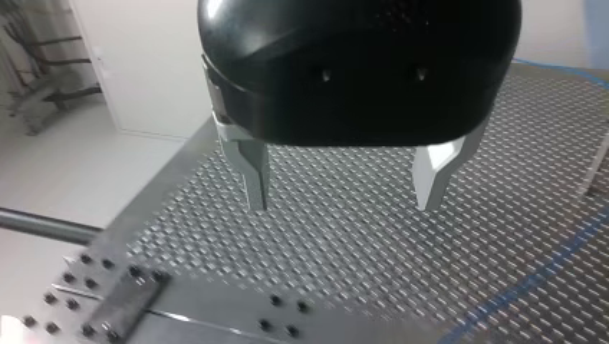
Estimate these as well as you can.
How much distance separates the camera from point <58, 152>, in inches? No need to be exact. roughly 77 in
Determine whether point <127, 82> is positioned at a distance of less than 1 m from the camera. no
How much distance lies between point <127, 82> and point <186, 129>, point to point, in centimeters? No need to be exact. roughly 30 cm
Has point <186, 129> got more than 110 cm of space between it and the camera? yes
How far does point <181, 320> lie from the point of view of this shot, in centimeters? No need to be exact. roughly 45 cm
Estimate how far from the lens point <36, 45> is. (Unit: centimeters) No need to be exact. roughly 208 cm
